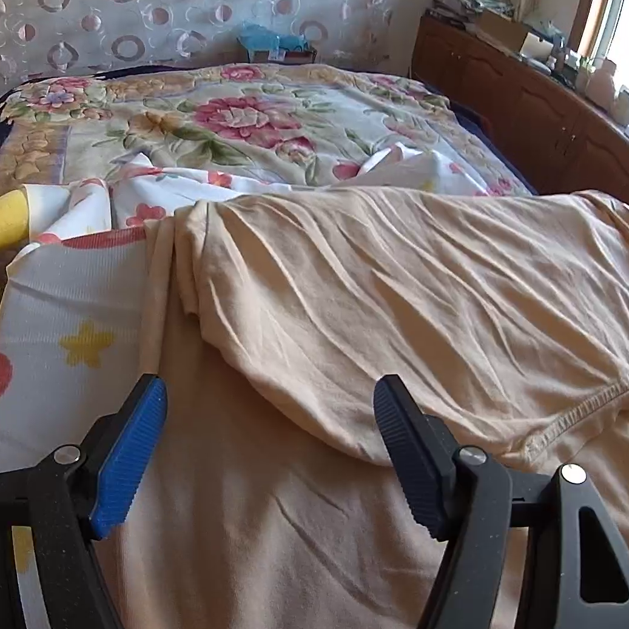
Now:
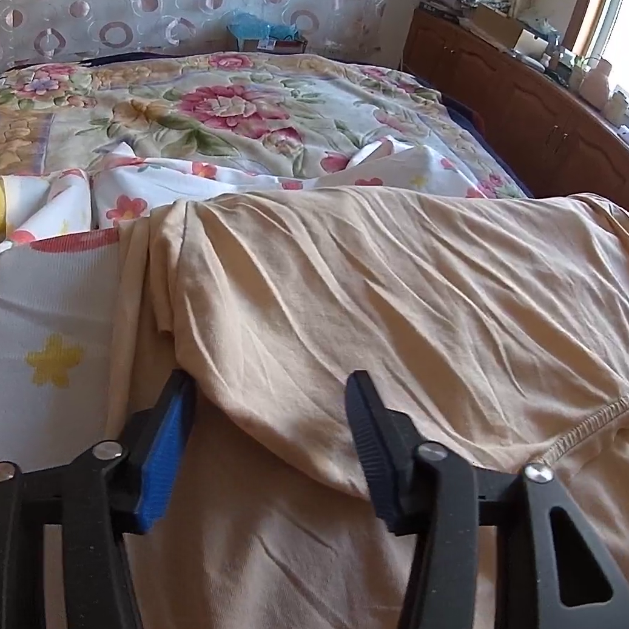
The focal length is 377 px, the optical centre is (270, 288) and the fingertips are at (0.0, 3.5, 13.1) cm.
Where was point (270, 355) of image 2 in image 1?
[286, 334]
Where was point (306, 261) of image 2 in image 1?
[317, 253]
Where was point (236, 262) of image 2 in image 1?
[255, 254]
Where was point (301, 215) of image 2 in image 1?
[313, 212]
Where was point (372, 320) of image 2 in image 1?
[379, 305]
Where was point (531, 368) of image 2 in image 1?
[530, 350]
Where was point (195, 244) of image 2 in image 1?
[216, 237]
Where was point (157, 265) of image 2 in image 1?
[182, 256]
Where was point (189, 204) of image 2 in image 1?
[210, 204]
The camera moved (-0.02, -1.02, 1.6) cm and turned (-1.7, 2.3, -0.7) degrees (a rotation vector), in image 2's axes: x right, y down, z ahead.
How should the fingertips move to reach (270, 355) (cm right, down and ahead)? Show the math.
In image 1: (286, 334)
Lens distortion: small
With the camera's turn undone = (286, 334) rotated by (1.7, -2.3, 0.7) degrees = (270, 323)
Parallax in y = 323 − 355 = -32 px
Pixels from centre = 323 − 288 = 35 px
Depth = (focal length × move down − pixels from centre × move ahead) / parallax = (377 × (-1.02) − 35 × 1.6) / (-32) = (-384.54 − 56) / (-32) = -440.54 / (-32) = 13.8 cm
Right of the camera = (x − centre x) × depth / focal length = (270 − 270) × 13.8 / 377 = 0.0 cm
Down from the camera = (y − centre y) × depth / focal length = (355 − 288) × 13.8 / 377 = 2.5 cm
Offset = (right, down, depth) − fingertips = (0.0, 2.5, 13.8) − (0.0, 3.5, 13.1) = (0.0, -1.0, 0.7) cm
Would closing now pinch that exact spot? maybe
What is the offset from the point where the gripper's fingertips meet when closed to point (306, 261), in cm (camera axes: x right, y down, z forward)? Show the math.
In image 1: (317, 253)
Lens distortion: small
With the camera's turn undone = (317, 253) rotated by (1.7, -2.3, 0.7) degrees = (302, 242)
Parallax in y = 242 − 261 = -19 px
Pixels from centre = 242 − 288 = -46 px
Depth = (focal length × move down − pixels from centre × move ahead) / parallax = (377 × (-1.02) − (-46) × 1.6) / (-19) = (-384.54 − (-73.6)) / (-19) = -310.94 / (-19) = 16.4 cm
Right of the camera = (x − centre x) × depth / focal length = (306 − 270) × 16.4 / 377 = 1.6 cm
Down from the camera = (y − centre y) × depth / focal length = (261 − 288) × 16.4 / 377 = -1.2 cm
Offset = (right, down, depth) − fingertips = (1.6, -1.2, 16.4) − (0.0, 3.5, 13.1) = (1.6, -4.7, 3.3) cm
Would closing now pinch that exact spot? no
